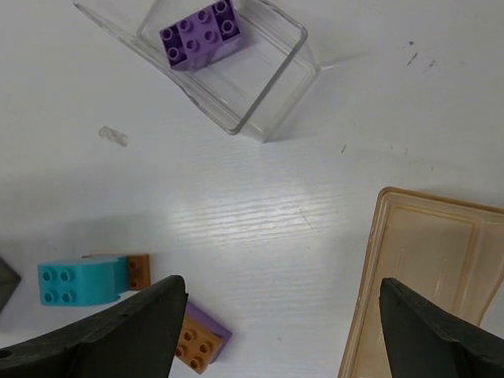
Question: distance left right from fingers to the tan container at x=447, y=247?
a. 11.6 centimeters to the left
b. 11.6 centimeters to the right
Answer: b. 11.6 centimeters to the right

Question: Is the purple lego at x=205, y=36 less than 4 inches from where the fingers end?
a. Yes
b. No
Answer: b. No

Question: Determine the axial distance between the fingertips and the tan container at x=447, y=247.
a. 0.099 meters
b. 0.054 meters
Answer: a. 0.099 meters

